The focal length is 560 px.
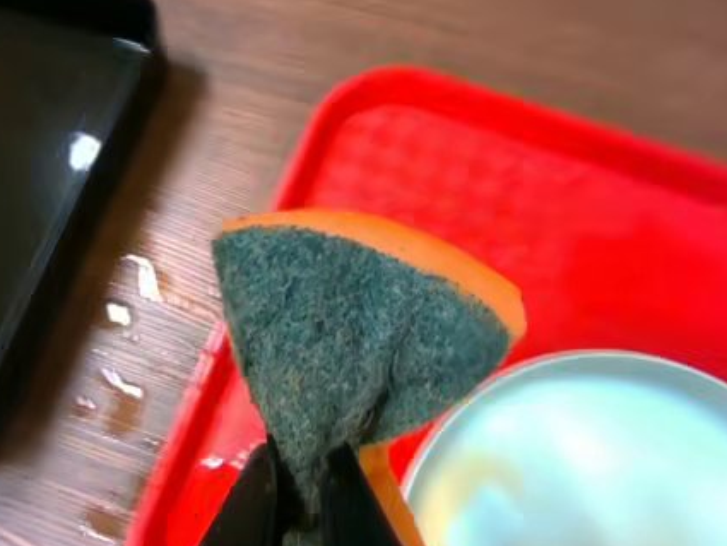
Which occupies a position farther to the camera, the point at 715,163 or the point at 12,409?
the point at 715,163

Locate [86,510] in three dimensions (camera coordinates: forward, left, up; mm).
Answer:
(242, 128, -110)

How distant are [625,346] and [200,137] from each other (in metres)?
0.24

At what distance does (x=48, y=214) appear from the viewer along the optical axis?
0.28 meters

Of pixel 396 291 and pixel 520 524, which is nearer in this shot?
pixel 396 291

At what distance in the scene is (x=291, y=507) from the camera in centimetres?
8.3

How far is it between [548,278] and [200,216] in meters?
0.18

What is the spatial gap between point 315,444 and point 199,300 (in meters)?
0.20

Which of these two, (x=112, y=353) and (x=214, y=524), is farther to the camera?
(x=112, y=353)

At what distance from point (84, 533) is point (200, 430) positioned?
7.1 cm

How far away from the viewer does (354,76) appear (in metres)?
0.29

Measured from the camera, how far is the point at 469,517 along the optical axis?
248 mm

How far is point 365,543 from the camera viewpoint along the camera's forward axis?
0.06 meters

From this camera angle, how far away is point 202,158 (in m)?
0.29

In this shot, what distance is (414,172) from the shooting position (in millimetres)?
293

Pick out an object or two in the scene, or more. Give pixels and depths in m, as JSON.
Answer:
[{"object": "sponge", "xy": [354, 336], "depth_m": 0.091}]

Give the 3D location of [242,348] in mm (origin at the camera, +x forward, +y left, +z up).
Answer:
(94, 21, -13)

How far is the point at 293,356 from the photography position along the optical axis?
90 mm
